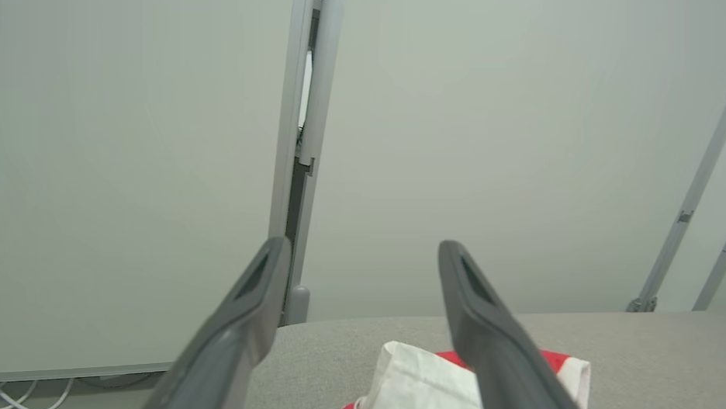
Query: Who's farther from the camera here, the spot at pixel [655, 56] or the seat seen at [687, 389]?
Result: spot at pixel [655, 56]
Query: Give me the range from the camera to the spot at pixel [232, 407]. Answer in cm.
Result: 6.8
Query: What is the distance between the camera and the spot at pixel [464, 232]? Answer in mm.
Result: 833
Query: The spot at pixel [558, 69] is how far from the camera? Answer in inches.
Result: 30.3
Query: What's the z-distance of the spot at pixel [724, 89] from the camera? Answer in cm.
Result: 94.3
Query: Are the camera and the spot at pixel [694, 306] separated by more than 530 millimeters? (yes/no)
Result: yes
